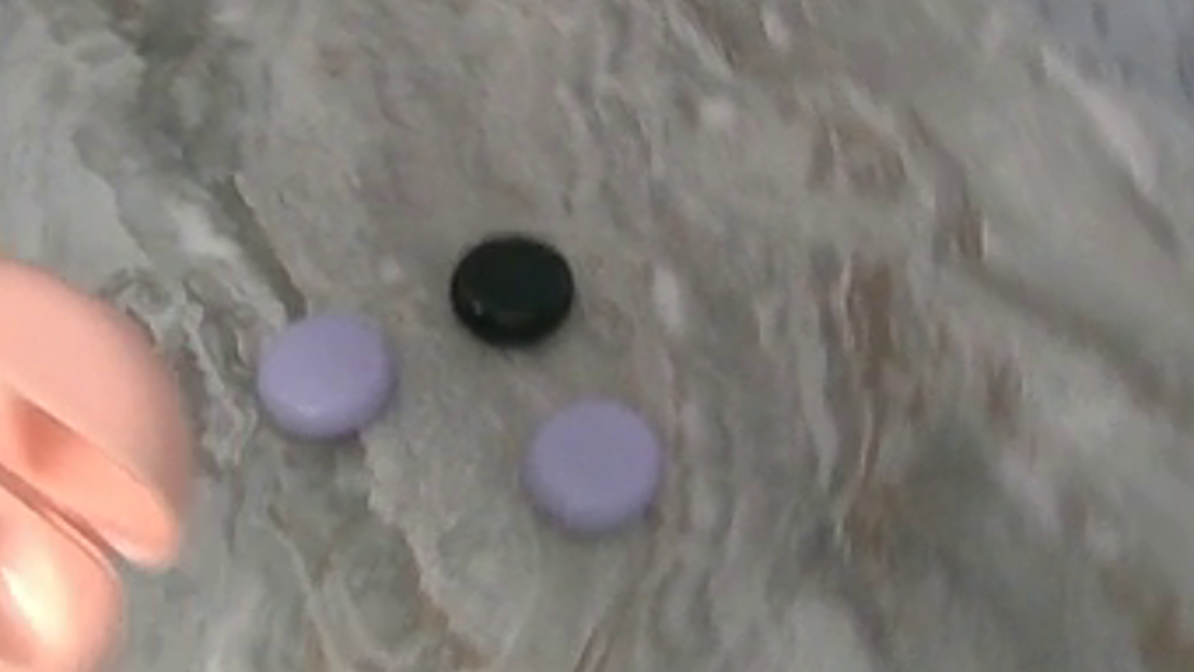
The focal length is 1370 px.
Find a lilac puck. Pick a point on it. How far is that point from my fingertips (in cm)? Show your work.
Where the fingertips would meet: at (646, 666), depth ≈ 9.3 cm
Lilac puck: at (593, 470), depth ≈ 48.4 cm
Ahead = object depth − fingertip depth = 48.4 − 9.3 = 39.1 cm
Right of the fingertips ≈ -1.4 cm
Down from the fingertips ≈ 7.9 cm
Distance = √(ahead² + right² + down²) = √(39.1² + (-1.4)² + 7.9²) = 39.9 cm
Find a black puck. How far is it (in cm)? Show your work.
Location: (512, 278)
Edge pixels: (449, 290), (572, 290)
Size in pixels = 572 − 449 = 123 px
Actual size ≈ 4.8 cm
Depth = focal length × actual size ÷ size in pixels = 1370 × 4.8 ÷ 123 = 53.5 cm
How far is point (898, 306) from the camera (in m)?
0.567
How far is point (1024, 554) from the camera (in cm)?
49.3
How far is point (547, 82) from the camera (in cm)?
64.4
